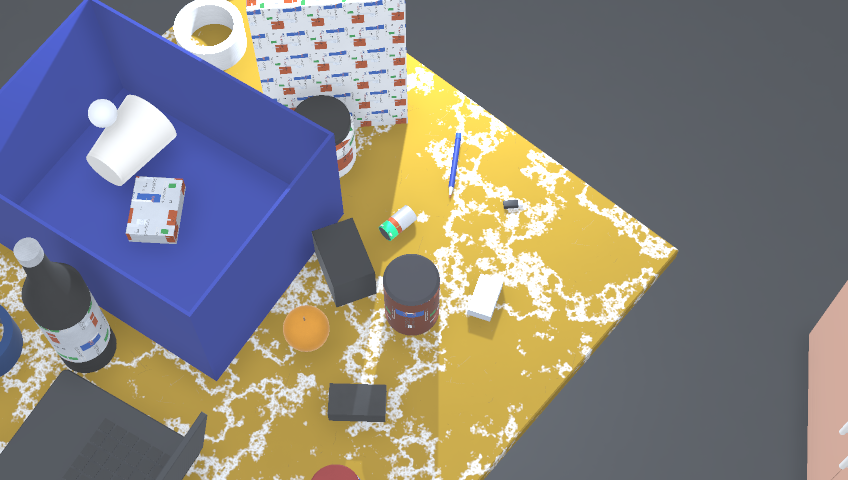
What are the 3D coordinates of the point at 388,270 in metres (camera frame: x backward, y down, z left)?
(-1.664, 0.040, 0.046)

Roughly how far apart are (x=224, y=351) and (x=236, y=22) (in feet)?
1.722

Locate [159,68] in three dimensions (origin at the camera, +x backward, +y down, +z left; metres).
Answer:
(-1.775, -0.237, 0.366)

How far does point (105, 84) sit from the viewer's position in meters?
1.868

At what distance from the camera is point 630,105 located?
9.431ft

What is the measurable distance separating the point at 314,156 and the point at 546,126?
1311 mm

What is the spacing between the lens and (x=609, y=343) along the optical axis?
2.621 meters

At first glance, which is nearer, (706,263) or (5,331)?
(5,331)

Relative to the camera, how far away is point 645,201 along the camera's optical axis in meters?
2.766

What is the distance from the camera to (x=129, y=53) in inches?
70.63

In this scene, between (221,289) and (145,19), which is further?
(145,19)

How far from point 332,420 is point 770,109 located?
157.4 centimetres

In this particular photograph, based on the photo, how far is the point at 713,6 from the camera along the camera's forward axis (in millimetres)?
2995

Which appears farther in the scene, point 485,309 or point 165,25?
point 165,25

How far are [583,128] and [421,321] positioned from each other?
49.37 inches

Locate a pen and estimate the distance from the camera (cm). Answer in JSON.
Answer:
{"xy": [454, 162], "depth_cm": 185.3}

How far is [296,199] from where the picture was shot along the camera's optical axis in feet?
5.346

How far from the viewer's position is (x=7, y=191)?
5.854 ft
